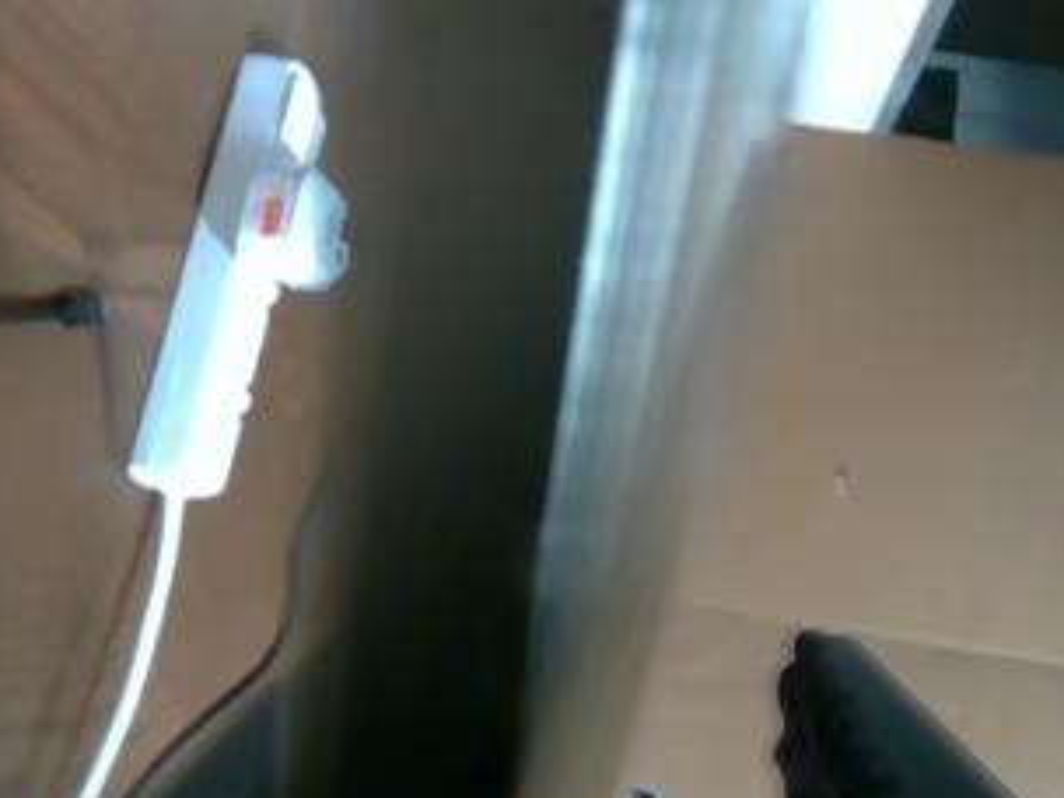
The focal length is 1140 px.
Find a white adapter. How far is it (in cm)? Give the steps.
Location: (274, 211)
Endpoints: (201, 496), (313, 77)
Span in pixels = √((313 - 201)² + (496 - 77)²) = 434 px
True span ≈ 20.8 cm
Depth = focal length · true span / span in pixels = 1140 · 20.8 / 434 = 54.6 cm
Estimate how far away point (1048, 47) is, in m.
1.044
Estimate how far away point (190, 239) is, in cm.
51.2
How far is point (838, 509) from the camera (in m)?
0.870
